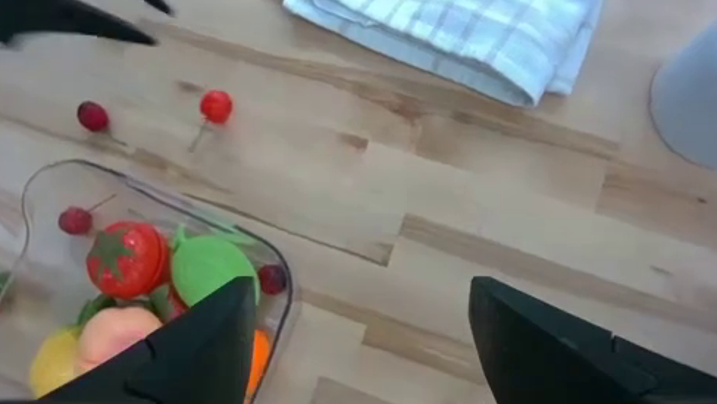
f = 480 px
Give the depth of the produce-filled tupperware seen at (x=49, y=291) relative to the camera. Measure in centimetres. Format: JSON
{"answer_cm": 37.0}
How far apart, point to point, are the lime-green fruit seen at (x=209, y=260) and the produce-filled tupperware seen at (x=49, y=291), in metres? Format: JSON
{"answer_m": 0.151}
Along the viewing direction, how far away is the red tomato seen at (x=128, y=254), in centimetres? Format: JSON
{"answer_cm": 31.5}
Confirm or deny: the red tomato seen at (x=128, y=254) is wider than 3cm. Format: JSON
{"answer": true}
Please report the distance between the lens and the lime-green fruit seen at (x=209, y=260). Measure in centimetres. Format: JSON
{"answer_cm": 31.6}
